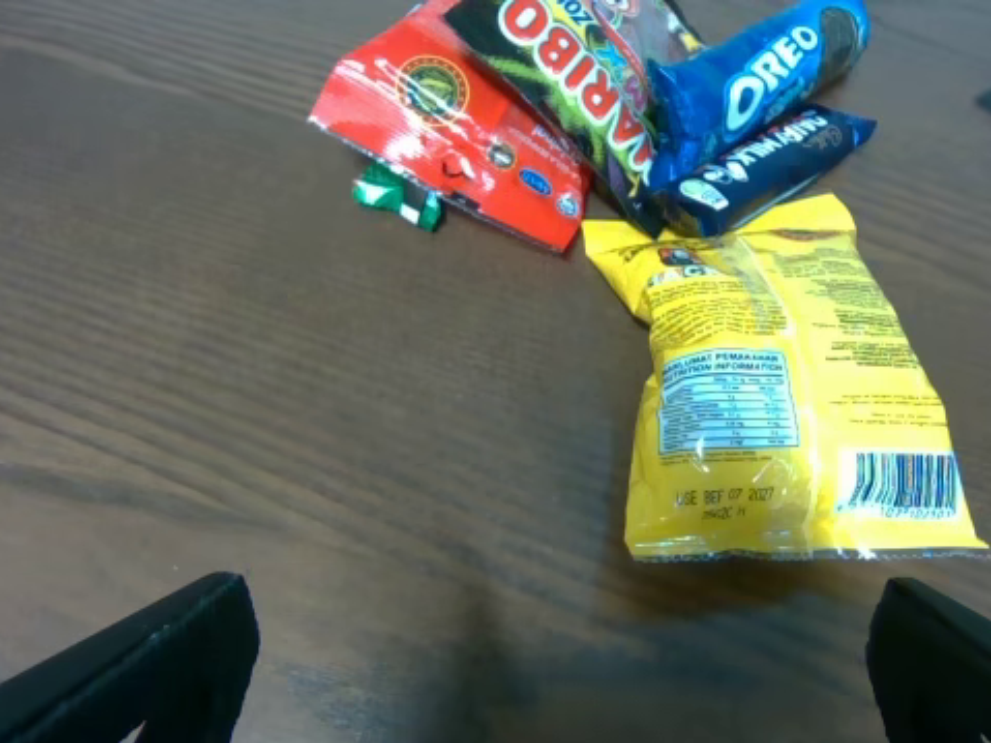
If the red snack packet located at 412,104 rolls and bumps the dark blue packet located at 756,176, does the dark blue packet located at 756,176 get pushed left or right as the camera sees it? right
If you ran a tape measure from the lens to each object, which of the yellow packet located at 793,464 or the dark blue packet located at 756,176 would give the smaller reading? the yellow packet
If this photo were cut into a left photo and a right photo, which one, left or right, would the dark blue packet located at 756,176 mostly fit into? right
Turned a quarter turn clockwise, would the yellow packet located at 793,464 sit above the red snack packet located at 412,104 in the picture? no
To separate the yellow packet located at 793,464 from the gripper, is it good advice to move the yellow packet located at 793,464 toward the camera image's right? yes
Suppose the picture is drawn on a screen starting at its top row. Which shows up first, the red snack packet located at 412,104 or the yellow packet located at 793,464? the red snack packet
